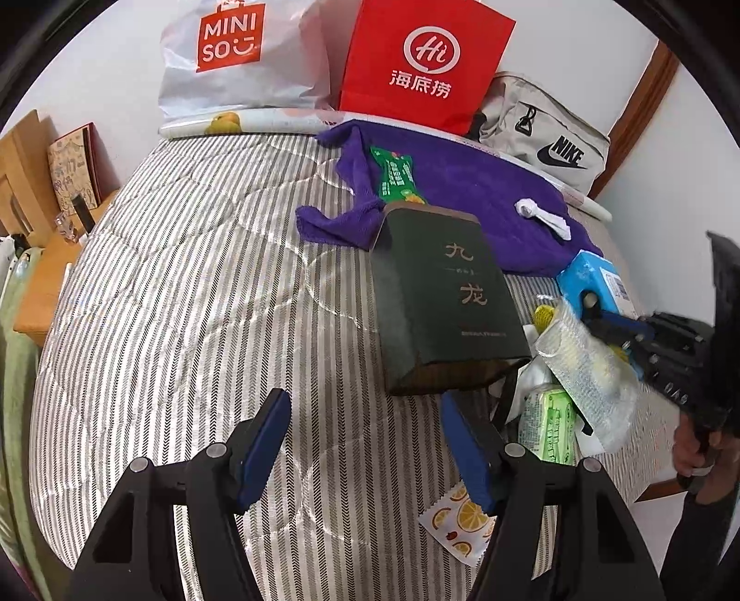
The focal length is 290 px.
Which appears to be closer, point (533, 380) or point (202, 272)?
point (533, 380)

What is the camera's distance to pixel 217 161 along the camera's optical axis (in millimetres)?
262

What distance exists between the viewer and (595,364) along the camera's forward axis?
15.2 cm

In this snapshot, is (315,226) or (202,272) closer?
(202,272)

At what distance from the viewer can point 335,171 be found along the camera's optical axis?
0.288 m

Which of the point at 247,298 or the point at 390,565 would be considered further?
the point at 247,298

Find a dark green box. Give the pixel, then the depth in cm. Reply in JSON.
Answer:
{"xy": [444, 296], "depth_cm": 15.0}

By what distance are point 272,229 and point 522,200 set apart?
322 mm

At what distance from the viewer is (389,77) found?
30.6 cm

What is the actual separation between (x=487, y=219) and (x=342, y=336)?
9.06 inches

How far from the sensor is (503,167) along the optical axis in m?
0.354

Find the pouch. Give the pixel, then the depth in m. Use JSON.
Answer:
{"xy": [588, 365], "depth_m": 0.149}

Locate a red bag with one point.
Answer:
[421,60]

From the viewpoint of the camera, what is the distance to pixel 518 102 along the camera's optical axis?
1.099ft

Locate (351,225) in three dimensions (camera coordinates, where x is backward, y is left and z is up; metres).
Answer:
(-0.205, 0.011, 0.072)

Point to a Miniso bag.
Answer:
[231,56]

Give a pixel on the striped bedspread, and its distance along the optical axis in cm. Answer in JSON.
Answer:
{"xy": [185, 301], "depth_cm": 18.1}

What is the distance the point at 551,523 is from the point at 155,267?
0.396 metres

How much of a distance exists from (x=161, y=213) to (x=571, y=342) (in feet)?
1.201

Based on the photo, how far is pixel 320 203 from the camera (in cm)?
25.8

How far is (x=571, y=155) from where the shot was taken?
1.217ft

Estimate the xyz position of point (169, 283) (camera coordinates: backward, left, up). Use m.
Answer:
(-0.184, 0.154, 0.030)

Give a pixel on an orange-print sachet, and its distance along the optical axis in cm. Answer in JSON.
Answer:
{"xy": [463, 523], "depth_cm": 14.5}
